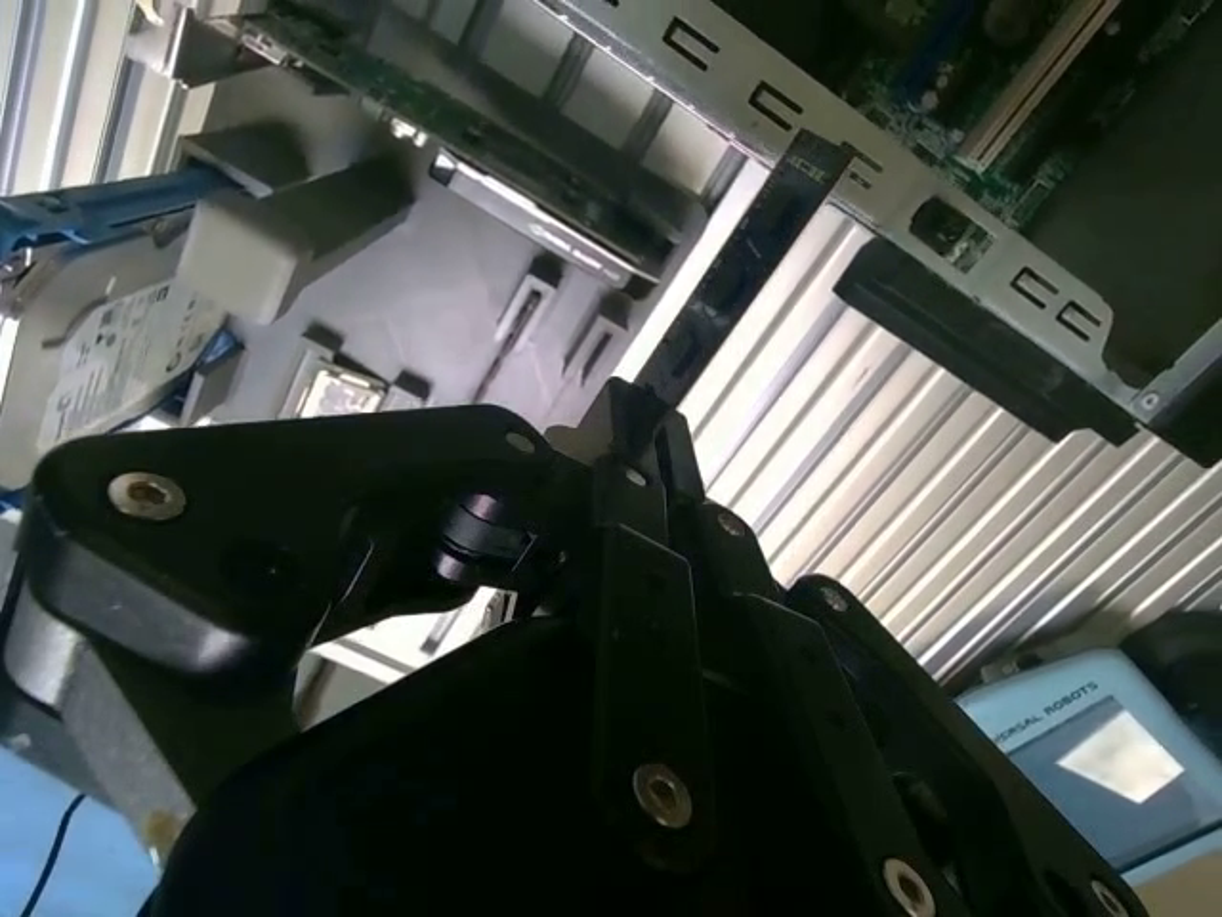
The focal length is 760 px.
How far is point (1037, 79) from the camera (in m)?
0.28
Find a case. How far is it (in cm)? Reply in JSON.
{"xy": [917, 191], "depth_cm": 16.8}
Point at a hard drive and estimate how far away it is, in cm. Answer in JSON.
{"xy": [115, 365], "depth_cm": 27.6}
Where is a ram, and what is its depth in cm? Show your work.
Pixel: (764, 251)
Edges: (653, 388), (828, 142)
Size in pixels = √((828 - 653)² + (388 - 142)²) = 302 px
True size ≈ 5.6 cm
Depth = focal length · true size / size in pixels = 760 · 5.6 / 302 = 14.1 cm
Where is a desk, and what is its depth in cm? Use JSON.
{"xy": [917, 497], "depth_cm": 40.1}
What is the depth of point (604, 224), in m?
0.28
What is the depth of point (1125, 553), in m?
0.41
